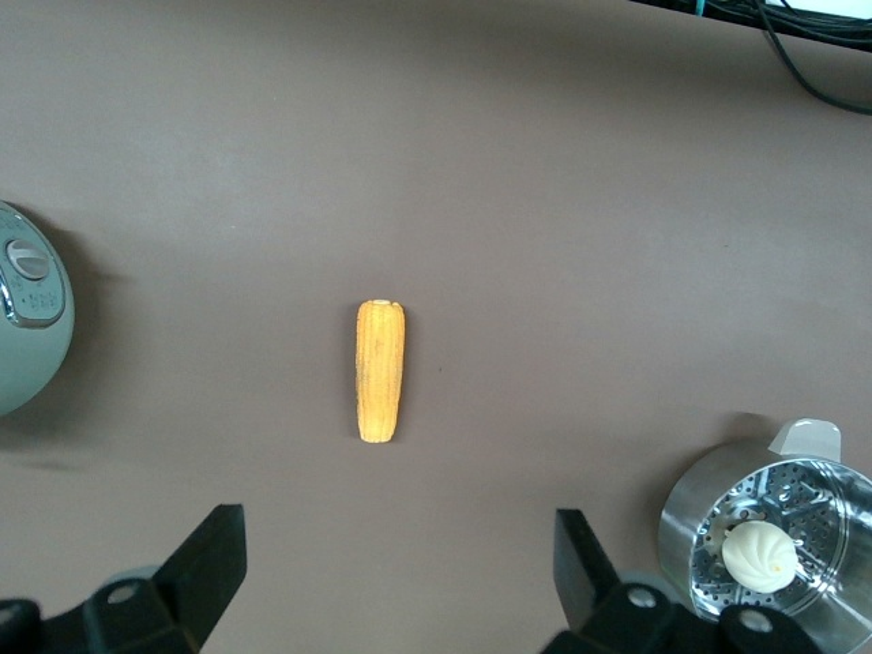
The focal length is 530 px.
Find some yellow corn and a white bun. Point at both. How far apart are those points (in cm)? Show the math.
Yellow corn: pixel (380, 371), depth ≈ 55.6 cm
White bun: pixel (759, 552), depth ≈ 59.3 cm
Offset across the image ≈ 47.4 cm
Depth offset = 59.3 − 55.6 = 3.7 cm
Distance = √(offset across the image² + depth offset²) = √(47.4² + 3.7²) = 47.5 cm
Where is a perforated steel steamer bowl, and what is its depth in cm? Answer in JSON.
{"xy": [680, 525], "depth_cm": 58.3}
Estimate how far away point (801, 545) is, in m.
0.637
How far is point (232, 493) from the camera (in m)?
0.609
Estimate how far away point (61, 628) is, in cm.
10.3
